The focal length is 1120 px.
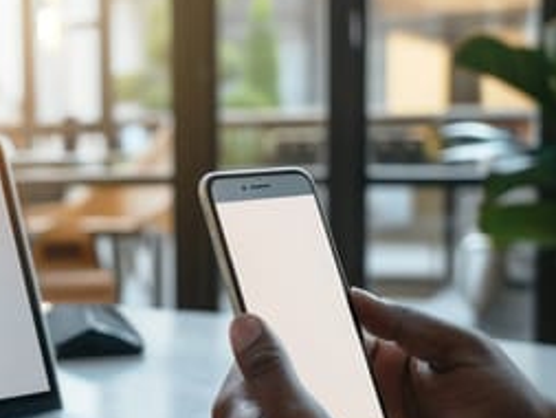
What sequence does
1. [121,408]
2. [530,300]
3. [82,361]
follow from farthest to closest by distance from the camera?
[530,300] → [82,361] → [121,408]

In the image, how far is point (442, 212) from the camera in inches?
132

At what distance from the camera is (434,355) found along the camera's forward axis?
755 millimetres

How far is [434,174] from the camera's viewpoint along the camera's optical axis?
130 inches

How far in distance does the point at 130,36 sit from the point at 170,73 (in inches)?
91.4

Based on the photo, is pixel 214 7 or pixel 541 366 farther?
pixel 214 7

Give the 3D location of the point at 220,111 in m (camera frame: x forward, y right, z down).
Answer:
(3.35, -0.17, -0.29)

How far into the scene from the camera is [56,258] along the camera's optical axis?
381 cm

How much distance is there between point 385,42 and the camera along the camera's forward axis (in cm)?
324

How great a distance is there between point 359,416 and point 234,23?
111 inches

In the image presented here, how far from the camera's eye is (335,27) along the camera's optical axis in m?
3.16

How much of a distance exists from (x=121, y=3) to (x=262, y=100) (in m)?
2.13

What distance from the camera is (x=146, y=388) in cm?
101

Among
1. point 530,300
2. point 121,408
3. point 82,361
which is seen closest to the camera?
point 121,408

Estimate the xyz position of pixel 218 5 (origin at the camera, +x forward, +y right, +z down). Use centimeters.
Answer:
(329, -17, -59)

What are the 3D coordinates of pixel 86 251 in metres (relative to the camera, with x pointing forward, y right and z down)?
(3.81, -0.66, 0.15)

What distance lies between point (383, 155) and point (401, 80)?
0.22 metres

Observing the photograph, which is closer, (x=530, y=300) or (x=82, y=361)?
(x=82, y=361)

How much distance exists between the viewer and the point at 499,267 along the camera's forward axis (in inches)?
132

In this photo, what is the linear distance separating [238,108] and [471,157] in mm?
1092

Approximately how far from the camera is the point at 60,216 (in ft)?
14.5

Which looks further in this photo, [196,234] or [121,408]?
[196,234]

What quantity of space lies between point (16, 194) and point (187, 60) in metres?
2.39
